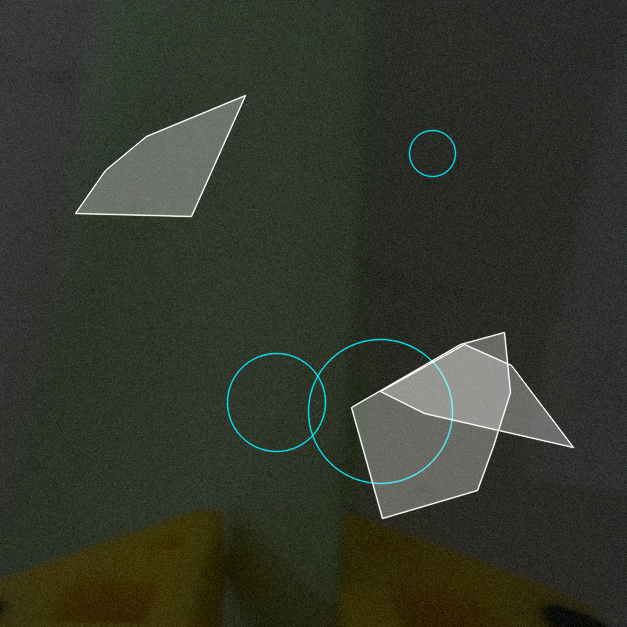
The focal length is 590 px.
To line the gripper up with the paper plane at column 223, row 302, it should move 1.1 cm left and 2.1 cm up.
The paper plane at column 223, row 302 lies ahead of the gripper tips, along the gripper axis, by 4.8 cm.
